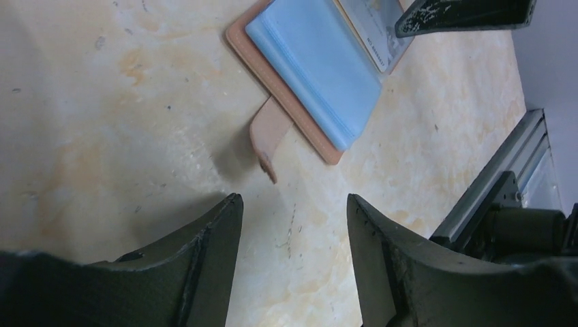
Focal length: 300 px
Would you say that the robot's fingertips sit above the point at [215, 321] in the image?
Yes.
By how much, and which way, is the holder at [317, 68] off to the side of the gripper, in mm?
Close to 14 mm to the right.
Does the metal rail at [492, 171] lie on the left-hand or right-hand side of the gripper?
That's right.
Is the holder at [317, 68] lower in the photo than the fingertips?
No.
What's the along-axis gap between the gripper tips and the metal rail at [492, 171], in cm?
14.8 cm from the fingertips.
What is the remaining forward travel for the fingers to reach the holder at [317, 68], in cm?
7.7 cm or so.
